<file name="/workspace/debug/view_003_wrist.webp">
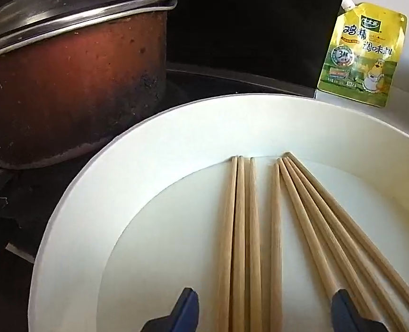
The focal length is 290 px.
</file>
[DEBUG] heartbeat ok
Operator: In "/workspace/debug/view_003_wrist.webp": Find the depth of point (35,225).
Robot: Around 17.8 cm.
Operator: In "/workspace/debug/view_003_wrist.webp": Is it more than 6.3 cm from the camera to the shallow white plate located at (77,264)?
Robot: Yep.
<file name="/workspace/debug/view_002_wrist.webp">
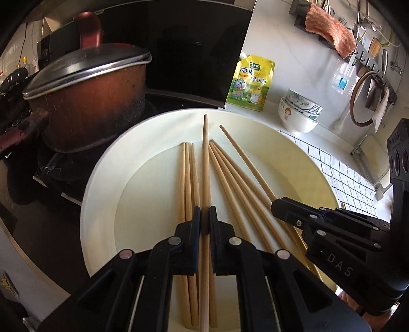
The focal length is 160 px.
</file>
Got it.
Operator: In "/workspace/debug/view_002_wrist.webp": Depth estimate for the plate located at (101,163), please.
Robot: Around 12.2 cm.
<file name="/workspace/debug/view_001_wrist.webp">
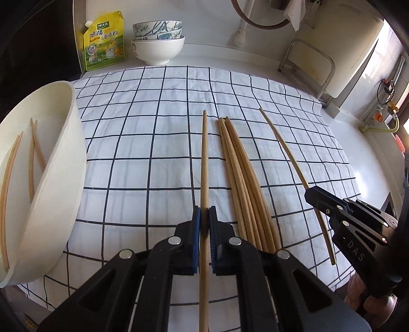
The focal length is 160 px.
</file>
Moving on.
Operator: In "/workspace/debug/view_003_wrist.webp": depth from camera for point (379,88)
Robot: Around 40.5 cm.
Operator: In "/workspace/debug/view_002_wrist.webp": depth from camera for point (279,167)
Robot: Around 24.4 cm.
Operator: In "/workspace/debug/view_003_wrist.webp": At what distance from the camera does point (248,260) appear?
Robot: Around 17.0 cm.
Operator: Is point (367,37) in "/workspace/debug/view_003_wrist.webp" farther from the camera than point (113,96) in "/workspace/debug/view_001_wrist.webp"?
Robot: Yep.
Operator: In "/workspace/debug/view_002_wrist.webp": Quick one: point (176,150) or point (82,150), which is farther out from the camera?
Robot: Point (176,150).
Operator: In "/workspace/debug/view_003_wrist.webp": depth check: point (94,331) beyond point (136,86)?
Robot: Nope.
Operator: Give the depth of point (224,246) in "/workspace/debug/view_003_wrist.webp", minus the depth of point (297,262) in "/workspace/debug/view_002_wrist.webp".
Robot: 11.7 cm.
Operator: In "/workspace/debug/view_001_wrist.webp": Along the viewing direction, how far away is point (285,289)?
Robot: Around 4.6 cm.
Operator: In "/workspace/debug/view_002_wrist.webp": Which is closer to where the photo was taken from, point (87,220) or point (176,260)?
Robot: Point (176,260).
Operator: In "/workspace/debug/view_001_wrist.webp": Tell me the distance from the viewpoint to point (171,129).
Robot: Around 20.1 cm.
